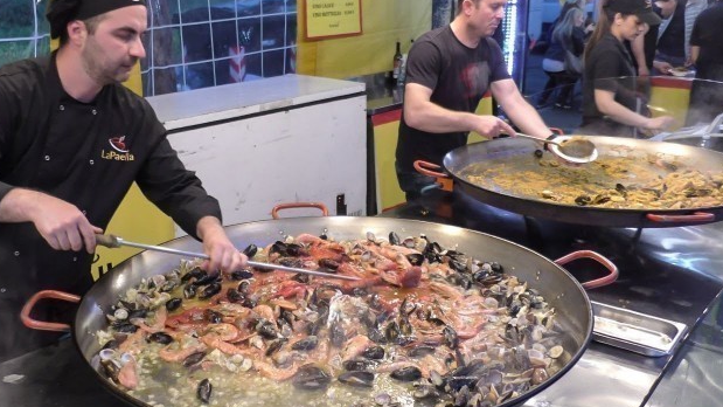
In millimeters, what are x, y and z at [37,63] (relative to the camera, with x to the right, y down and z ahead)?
(-936, -404, 2107)

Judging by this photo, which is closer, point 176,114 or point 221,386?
point 221,386

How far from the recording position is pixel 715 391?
176cm

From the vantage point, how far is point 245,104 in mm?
3754

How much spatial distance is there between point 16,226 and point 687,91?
4.20m

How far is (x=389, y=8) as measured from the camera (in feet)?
17.9

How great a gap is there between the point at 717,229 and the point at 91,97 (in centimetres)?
217

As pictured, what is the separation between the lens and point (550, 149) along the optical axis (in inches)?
119

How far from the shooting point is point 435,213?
9.02 ft

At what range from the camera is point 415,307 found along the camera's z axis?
6.13ft

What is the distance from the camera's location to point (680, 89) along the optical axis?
484 centimetres

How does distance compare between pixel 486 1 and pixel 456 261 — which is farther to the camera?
pixel 486 1

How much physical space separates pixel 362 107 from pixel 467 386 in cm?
303

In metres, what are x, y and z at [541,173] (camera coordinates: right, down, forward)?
(0.74, -0.12, 2.99)

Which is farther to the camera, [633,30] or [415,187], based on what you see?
[633,30]

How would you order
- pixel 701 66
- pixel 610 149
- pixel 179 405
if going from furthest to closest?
pixel 701 66 → pixel 610 149 → pixel 179 405

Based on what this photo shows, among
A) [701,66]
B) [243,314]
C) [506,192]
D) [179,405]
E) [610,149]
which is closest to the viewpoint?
[179,405]

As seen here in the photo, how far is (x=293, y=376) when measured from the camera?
158 cm

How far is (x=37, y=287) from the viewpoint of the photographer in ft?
7.03

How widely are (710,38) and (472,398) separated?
4.61 m

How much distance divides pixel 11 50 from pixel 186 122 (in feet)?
2.62

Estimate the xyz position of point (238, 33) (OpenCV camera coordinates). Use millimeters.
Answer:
(-757, -1048, 4499)

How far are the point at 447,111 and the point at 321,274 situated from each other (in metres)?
1.52
